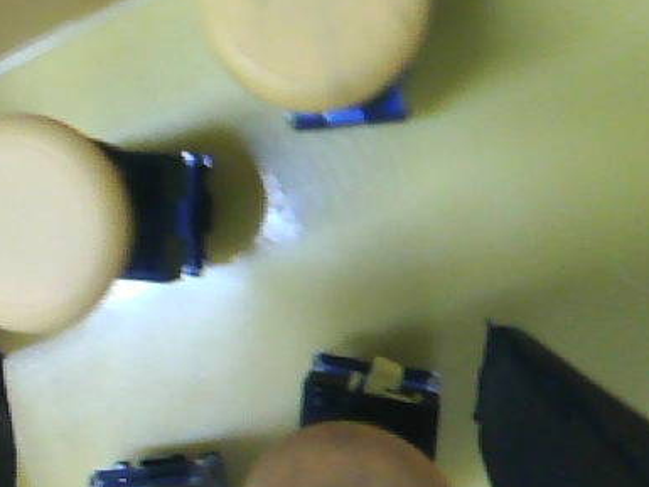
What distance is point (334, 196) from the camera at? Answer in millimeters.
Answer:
210 mm.
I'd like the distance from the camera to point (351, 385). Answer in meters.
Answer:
0.178 m.
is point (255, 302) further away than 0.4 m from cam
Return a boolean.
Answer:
False
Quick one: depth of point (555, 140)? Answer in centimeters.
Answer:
20.3 cm.
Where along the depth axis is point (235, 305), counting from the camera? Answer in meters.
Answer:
0.216 m.
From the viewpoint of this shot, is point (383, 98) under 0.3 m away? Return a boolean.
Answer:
True
